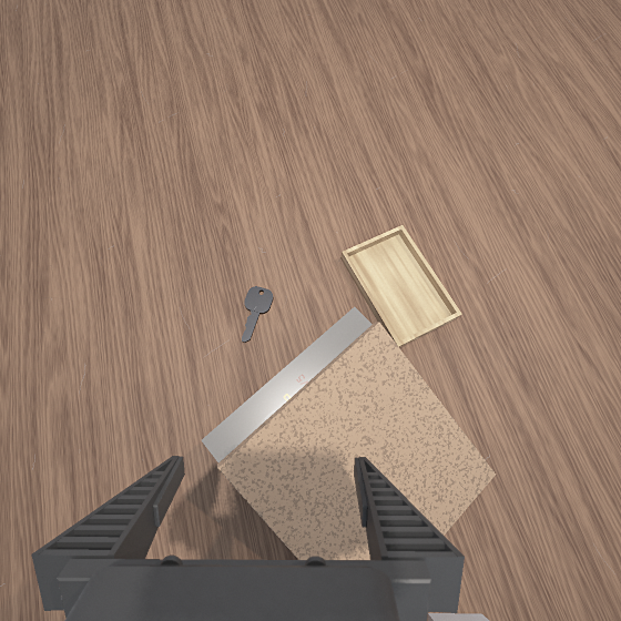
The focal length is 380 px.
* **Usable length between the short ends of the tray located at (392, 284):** 78 millimeters
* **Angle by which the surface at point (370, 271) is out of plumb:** 90 degrees
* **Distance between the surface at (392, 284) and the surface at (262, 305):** 101 millimeters
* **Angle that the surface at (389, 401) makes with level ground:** 21 degrees
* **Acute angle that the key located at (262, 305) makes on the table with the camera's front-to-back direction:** 12 degrees
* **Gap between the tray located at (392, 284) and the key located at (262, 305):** 62 millimeters
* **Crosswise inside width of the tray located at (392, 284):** 49 millimeters
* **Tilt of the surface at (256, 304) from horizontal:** 1 degree
